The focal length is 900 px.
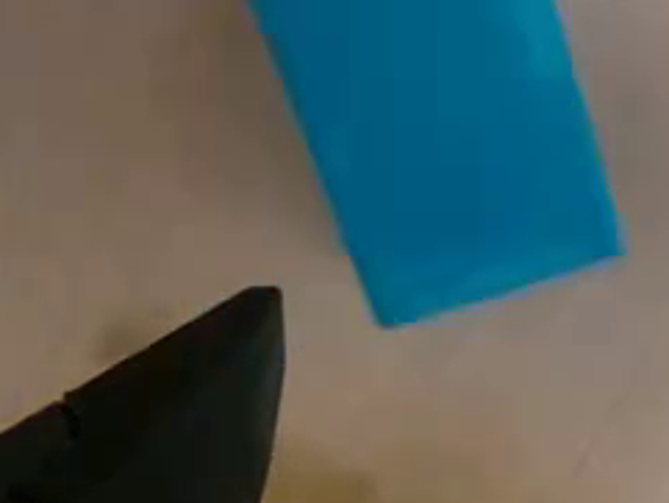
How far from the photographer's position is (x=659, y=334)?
0.449 ft

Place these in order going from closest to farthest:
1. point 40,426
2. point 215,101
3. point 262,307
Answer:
point 40,426 < point 262,307 < point 215,101

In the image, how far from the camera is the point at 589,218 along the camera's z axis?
11.5cm

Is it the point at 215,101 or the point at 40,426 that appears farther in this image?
the point at 215,101

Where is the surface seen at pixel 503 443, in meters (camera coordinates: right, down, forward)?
(0.027, 0.030, 0.144)

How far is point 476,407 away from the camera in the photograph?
142 mm

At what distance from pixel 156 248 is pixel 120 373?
0.169ft

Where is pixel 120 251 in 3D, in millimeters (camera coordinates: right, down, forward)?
(-30, 0, 134)

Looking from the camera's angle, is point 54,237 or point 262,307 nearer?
point 262,307

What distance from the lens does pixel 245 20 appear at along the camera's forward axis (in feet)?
0.399

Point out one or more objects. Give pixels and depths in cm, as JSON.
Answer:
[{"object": "blue block", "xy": [417, 90], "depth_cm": 10.9}]

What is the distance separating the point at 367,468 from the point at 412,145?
59 mm

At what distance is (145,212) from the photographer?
0.132m

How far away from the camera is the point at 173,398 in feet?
0.258

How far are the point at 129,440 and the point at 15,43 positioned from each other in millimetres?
72

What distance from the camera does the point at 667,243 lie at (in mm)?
132

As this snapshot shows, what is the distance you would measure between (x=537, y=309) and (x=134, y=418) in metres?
0.077

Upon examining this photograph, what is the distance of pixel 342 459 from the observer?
0.146 m
